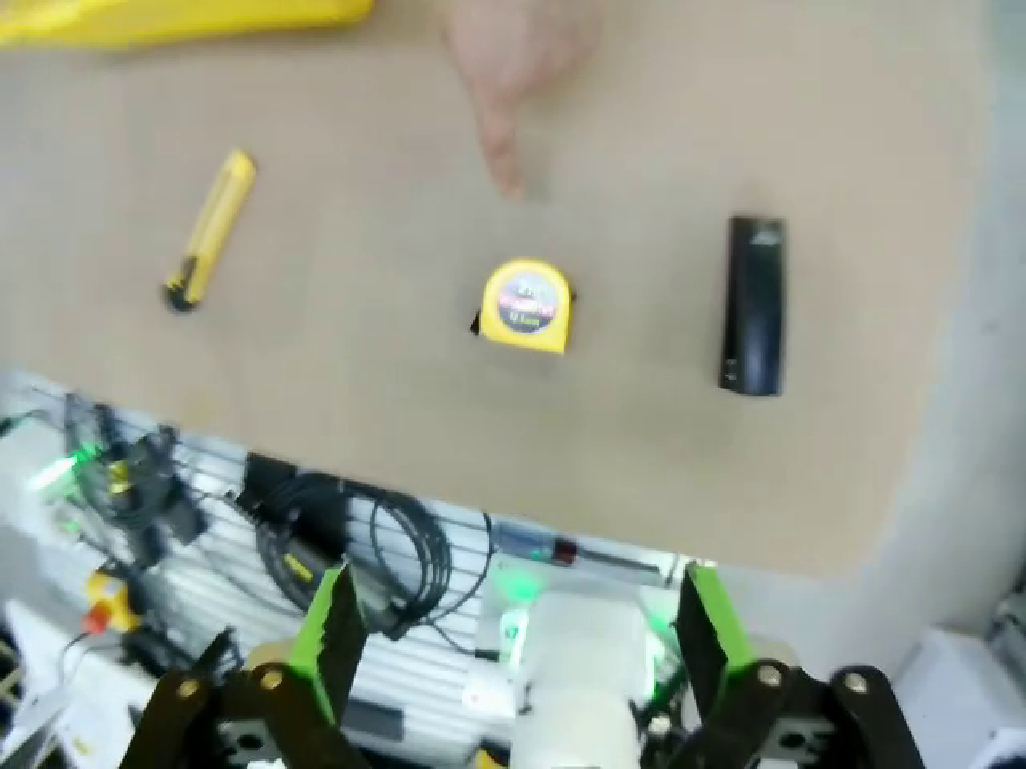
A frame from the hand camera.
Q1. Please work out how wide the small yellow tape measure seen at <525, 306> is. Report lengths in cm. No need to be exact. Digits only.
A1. 6

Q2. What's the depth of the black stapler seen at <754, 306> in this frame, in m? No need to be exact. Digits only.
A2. 0.34

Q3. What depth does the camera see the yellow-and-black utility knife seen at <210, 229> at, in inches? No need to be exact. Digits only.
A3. 16

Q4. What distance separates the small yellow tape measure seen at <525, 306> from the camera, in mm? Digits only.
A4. 380

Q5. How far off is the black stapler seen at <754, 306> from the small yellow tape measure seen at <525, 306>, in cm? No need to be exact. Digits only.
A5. 15

